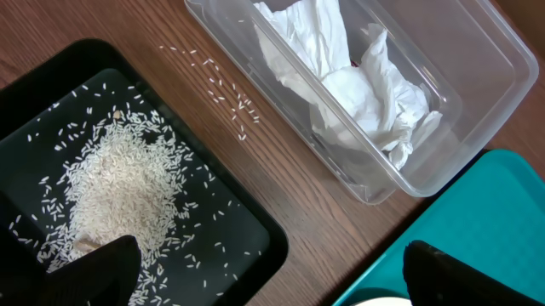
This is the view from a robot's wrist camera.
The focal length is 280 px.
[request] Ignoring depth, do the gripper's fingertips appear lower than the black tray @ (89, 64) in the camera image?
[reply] Yes.
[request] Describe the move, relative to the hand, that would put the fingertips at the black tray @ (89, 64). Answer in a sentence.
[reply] It's 18.6 centimeters to the left, 3.3 centimeters up and 21.8 centimeters forward.
